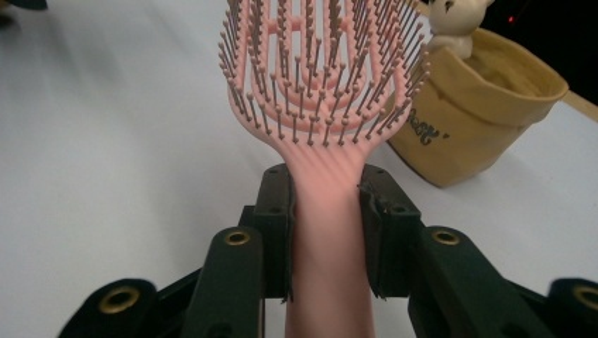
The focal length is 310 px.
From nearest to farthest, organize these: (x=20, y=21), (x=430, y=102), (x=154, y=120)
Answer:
(x=430, y=102), (x=154, y=120), (x=20, y=21)

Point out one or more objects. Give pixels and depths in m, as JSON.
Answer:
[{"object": "pink hairbrush", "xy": [325, 85], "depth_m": 0.093}, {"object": "tan cup", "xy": [473, 106], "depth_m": 0.162}]

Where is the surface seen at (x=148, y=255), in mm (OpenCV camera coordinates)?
(-70, 41, 143)

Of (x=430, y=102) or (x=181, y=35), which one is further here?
(x=181, y=35)

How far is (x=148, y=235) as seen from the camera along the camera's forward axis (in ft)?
0.491

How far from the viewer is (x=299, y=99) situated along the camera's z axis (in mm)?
95

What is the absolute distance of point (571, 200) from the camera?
22.2 centimetres

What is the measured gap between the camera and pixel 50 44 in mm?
233

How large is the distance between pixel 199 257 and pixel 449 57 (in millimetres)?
166

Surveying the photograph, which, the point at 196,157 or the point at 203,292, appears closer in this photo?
the point at 203,292

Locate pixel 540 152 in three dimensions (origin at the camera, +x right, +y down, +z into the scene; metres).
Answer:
(0.204, -0.013, 0.256)

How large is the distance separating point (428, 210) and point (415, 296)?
0.437 feet

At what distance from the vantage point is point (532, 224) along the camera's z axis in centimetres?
20.0

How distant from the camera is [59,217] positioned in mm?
147

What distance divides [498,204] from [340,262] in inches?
7.01

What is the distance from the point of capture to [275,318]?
12.6 centimetres

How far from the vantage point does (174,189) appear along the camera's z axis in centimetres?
16.9

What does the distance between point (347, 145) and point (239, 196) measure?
9.8 centimetres
